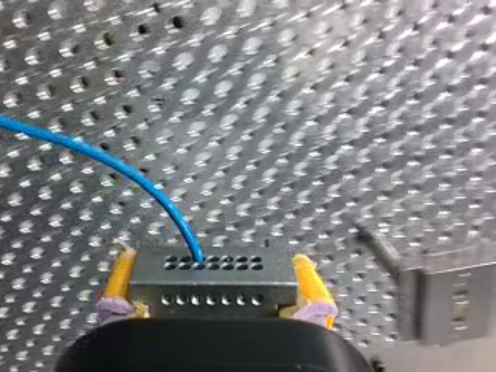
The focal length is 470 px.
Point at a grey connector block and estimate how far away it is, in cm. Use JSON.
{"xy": [448, 285], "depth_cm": 19.7}
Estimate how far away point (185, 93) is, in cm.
27.5
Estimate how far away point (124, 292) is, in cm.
11.1
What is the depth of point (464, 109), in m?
0.28
